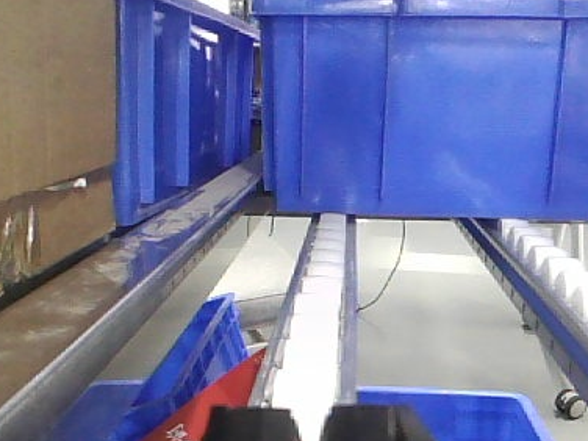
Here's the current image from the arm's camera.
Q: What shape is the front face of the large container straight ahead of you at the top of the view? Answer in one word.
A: Rectangular
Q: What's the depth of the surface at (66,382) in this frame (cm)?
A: 27.6 cm.
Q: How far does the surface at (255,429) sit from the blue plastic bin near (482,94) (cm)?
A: 54.8 cm.
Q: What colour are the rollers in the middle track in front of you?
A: The rollers in the middle track are white.
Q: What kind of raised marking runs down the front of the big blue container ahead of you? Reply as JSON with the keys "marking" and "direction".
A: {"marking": "ribs", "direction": "vertical"}
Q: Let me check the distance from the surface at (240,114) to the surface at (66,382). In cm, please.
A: 69.2 cm.
